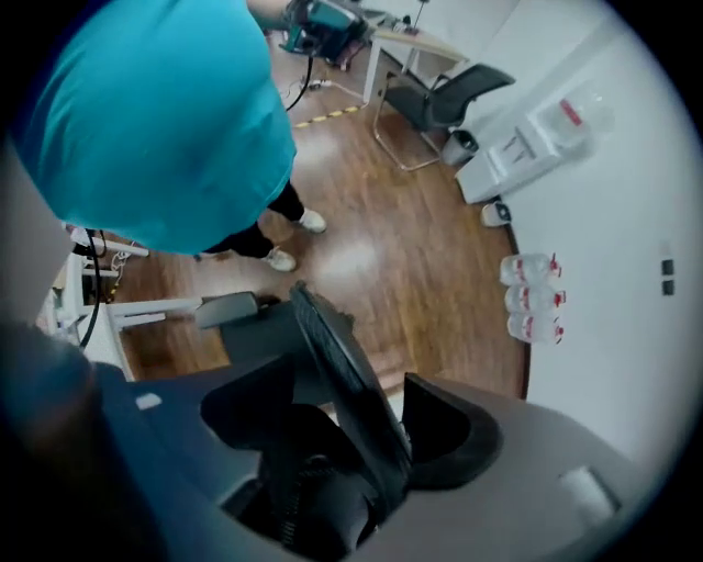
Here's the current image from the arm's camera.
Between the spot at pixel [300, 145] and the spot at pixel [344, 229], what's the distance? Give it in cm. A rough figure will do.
94 centimetres
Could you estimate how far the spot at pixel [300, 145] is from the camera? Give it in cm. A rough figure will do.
124 centimetres
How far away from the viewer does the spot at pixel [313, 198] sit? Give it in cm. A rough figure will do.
117 centimetres
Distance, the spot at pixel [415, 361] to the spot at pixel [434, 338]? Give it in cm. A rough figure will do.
21 centimetres
